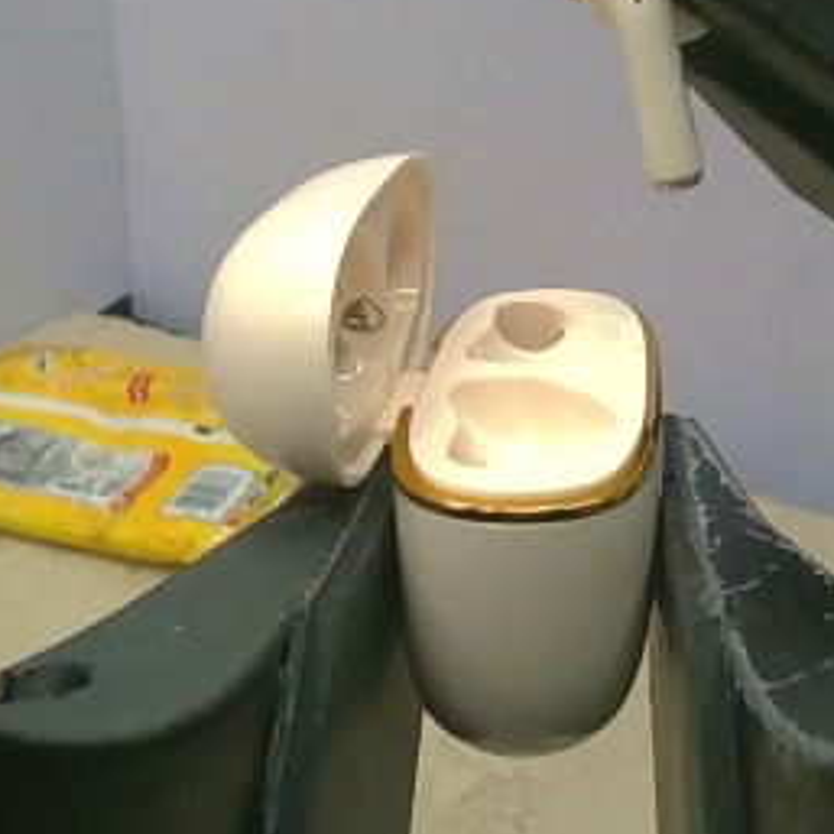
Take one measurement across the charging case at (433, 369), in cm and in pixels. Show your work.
Actual size ≈ 5.2 cm
Opposite edges: (303, 184), (638, 659)
Apparent size = √((638 - 303)² + (659 - 184)²) = 581 px
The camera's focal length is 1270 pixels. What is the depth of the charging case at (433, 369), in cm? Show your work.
Distance = focal length × actual size / apparent size = 1270 × 5.2 / 581 = 11.4 cm
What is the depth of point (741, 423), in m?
0.770
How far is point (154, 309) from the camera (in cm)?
93.6
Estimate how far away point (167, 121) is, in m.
0.878
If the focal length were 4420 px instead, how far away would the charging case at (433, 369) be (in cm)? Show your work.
Distance = focal length × actual size / apparent size = 4420 × 5.2 / 581 = 39.6 cm
